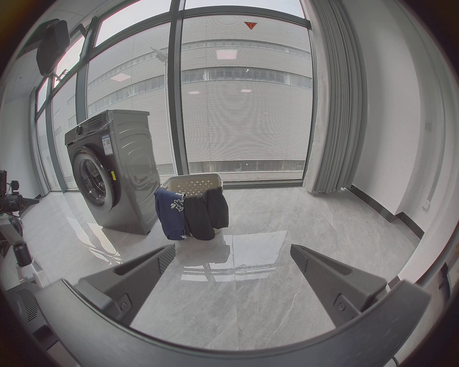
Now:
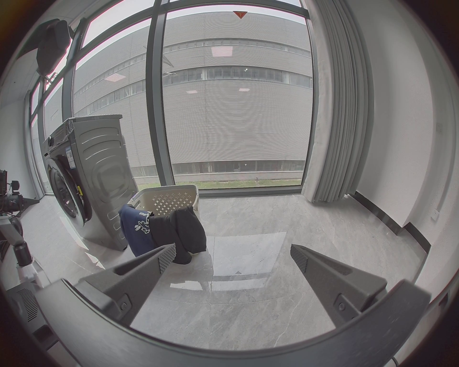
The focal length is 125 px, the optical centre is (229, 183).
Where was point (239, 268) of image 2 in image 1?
[255, 242]
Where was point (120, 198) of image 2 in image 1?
[147, 185]
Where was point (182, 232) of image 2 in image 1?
[211, 208]
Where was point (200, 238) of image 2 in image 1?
[225, 215]
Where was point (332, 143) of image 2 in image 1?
[328, 141]
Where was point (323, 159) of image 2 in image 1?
[321, 154]
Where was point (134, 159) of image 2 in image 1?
hidden
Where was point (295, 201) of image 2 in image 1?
[297, 192]
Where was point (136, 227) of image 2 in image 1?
[172, 205]
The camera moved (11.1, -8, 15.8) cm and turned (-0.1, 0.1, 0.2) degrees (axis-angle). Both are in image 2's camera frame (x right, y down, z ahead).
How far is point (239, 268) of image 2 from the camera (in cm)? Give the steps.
Match in image 1: (255, 242)
Lens distortion: too large to triangulate
Estimated depth ≈ 58.7 cm
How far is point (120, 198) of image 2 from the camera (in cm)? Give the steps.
Match in image 1: (147, 185)
Lens distortion: too large to triangulate
Estimated depth ≈ 64.4 cm
